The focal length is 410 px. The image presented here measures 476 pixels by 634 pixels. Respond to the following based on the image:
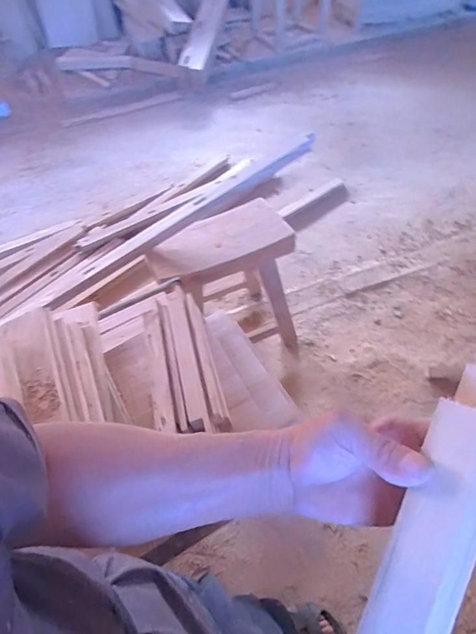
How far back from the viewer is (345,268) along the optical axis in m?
1.889

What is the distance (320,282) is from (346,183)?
76.9 centimetres

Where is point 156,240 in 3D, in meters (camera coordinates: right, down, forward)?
(-0.250, -0.236, 1.257)

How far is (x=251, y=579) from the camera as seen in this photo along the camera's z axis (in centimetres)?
117.1

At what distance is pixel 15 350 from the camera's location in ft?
2.283

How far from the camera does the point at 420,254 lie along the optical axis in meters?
1.945

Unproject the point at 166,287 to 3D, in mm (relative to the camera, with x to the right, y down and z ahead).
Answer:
(-182, -76, 1051)

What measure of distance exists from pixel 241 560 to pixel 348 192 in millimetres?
1817

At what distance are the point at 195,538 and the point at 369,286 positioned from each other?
53.86 inches

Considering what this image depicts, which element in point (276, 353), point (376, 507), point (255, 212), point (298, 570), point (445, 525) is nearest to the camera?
point (445, 525)

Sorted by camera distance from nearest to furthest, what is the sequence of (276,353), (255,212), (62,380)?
(62,380), (255,212), (276,353)

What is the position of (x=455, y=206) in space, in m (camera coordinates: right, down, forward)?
(1.132, -0.577, 2.139)

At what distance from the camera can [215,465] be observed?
0.323 metres

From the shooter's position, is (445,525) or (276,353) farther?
(276,353)

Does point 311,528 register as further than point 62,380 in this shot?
Yes

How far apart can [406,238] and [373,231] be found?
0.162m

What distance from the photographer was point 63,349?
0.742 m

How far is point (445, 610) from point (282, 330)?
1.364 metres

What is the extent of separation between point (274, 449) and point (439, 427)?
0.398ft

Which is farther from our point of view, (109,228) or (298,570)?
(109,228)

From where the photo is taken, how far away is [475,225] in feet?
6.730

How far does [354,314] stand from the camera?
170.5cm

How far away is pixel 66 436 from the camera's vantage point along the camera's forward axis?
32.4 cm
